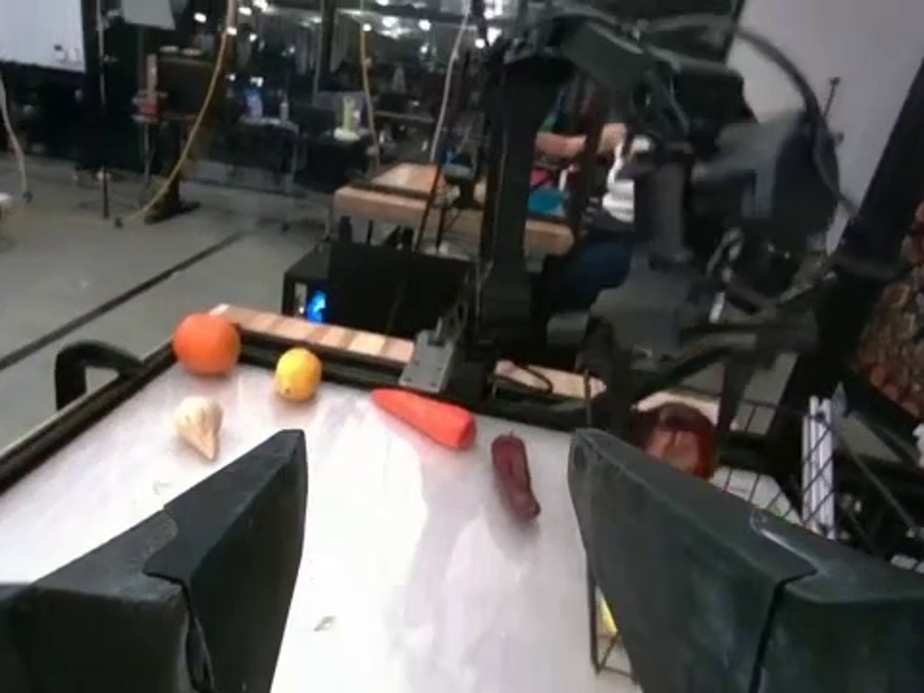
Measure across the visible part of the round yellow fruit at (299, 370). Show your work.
True size ≈ 6.0 cm
Opposite edges: (289, 400), (306, 350)
Size in the image = √((306 - 289)² + (400 - 350)²) = 53 px
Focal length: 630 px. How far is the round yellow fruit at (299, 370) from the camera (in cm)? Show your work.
Depth = focal length · true size / size in the image = 630 · 6.0 / 53 = 71.3 cm
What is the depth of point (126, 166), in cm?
478.8
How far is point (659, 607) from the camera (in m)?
0.08
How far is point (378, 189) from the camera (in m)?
2.15
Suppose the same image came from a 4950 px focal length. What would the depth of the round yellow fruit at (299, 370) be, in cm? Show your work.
Depth = focal length · true size / size in the image = 4950 · 6.0 / 53 = 560.4 cm
